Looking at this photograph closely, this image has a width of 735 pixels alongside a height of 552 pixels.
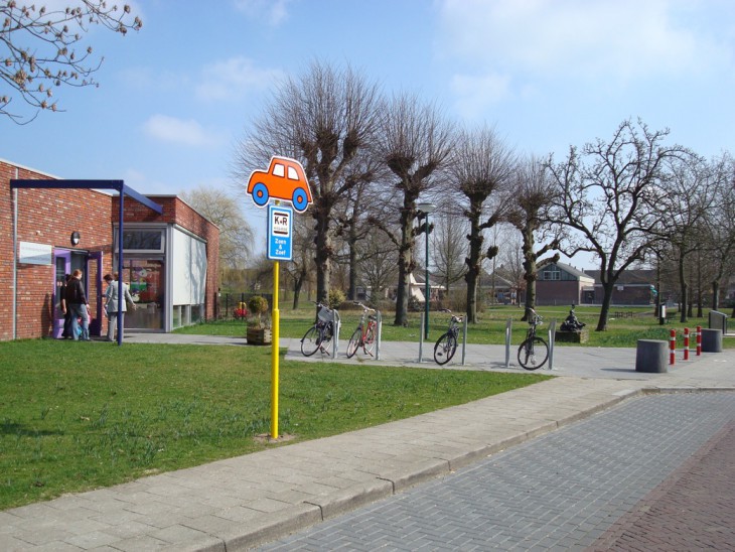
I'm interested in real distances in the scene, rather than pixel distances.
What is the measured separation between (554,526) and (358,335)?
11.5 metres

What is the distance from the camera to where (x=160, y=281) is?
2203 centimetres

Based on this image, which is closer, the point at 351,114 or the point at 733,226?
the point at 351,114

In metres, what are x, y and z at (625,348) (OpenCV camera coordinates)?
(8.40, 2.34, 22.45)

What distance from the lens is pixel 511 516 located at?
18.3 feet

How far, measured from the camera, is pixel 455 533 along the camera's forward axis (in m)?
5.13

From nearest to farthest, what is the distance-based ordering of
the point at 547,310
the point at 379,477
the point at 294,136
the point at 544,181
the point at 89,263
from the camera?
the point at 379,477 → the point at 89,263 → the point at 294,136 → the point at 544,181 → the point at 547,310

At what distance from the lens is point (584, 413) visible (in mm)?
10367

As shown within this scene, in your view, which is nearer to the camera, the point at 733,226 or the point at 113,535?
the point at 113,535

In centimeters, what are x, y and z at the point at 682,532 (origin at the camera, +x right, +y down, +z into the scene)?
(237, 193, 519)

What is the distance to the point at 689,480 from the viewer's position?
22.1 ft

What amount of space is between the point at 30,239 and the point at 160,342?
13.0ft

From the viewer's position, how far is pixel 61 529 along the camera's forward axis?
15.0ft

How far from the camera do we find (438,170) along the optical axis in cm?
3081

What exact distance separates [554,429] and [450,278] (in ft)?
171

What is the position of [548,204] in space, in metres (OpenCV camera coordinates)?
(8.66, -3.40, 33.06)

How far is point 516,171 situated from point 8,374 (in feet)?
94.4

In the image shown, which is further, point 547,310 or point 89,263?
point 547,310

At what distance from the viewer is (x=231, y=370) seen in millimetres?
13000

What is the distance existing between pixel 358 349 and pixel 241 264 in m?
41.4

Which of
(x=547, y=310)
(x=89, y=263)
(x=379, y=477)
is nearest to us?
(x=379, y=477)

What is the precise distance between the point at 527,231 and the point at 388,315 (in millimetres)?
9721

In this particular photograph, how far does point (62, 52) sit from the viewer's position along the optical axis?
7246 millimetres
